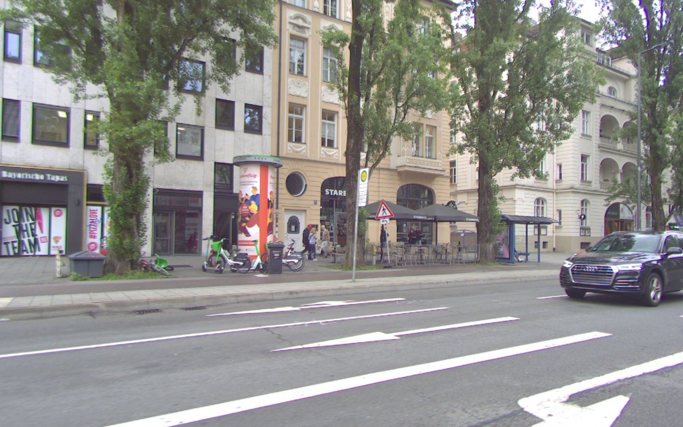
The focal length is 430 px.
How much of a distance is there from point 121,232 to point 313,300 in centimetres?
763

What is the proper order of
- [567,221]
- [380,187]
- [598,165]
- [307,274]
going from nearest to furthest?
1. [307,274]
2. [380,187]
3. [567,221]
4. [598,165]

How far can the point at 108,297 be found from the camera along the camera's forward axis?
28.7 feet

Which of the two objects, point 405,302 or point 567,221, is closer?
point 405,302

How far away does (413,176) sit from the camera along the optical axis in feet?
102

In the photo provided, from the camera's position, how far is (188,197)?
25.6 metres

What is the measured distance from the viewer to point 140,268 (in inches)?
540

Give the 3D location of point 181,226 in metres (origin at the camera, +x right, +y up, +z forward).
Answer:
(-9.75, -0.77, 25.93)

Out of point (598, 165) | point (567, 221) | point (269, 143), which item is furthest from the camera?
point (598, 165)

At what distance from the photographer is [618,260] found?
1022cm

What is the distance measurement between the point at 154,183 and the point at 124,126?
33.6 ft

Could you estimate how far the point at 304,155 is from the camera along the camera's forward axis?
26276 mm

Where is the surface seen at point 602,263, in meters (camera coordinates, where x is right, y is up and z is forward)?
(6.11, -1.13, 10.50)

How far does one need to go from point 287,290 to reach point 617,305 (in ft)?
23.8

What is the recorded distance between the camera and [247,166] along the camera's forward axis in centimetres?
1642

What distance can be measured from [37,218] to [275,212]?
11.6 m

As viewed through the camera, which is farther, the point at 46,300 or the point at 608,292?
the point at 608,292

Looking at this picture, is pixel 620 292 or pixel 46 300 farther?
pixel 620 292

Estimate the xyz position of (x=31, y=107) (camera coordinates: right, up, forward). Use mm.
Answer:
(-13732, 4494, 18721)

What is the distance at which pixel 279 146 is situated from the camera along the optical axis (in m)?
25.4

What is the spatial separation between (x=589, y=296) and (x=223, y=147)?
18.6m

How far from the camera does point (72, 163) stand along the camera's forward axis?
19411 millimetres

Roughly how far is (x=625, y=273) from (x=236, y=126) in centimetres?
1934
